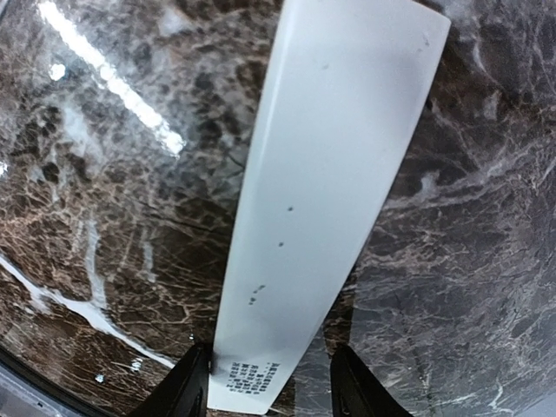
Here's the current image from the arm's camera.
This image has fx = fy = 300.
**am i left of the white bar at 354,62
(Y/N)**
Y

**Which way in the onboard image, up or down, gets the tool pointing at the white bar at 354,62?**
up

